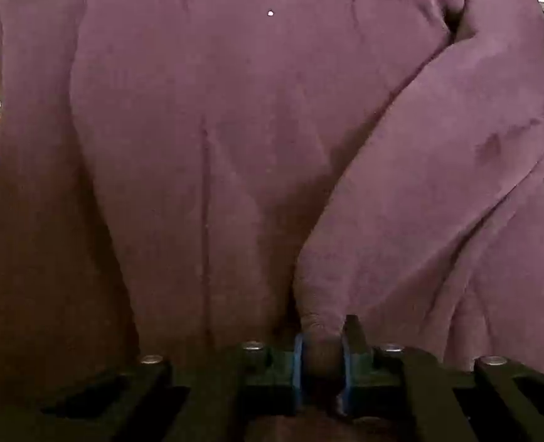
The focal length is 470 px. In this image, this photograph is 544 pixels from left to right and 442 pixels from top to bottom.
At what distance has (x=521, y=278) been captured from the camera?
19.9cm

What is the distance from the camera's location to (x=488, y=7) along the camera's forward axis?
296 mm

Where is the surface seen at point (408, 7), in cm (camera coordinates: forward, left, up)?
(28.4, -8.9, 14.5)

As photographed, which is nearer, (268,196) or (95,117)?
(95,117)

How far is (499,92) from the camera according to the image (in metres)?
0.255

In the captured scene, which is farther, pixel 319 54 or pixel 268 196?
pixel 319 54

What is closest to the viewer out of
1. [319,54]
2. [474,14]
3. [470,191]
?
[470,191]

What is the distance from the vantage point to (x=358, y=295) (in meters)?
0.175

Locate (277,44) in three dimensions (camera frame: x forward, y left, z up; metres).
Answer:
(0.227, -0.002, 0.089)

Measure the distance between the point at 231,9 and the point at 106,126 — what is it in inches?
3.88

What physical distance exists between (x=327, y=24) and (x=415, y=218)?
0.414ft

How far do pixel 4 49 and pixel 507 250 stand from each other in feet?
0.795

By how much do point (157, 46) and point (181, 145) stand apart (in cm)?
4.8

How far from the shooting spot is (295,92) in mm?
217

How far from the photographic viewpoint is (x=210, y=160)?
0.179 meters

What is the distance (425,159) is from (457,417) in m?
0.161

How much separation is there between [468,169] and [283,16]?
127 mm

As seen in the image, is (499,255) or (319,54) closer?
(499,255)

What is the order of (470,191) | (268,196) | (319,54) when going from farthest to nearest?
(319,54), (470,191), (268,196)

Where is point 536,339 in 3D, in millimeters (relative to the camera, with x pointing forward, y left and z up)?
(187, -121, -56)

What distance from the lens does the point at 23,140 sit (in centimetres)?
15.4

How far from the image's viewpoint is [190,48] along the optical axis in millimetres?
196

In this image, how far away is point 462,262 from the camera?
193mm
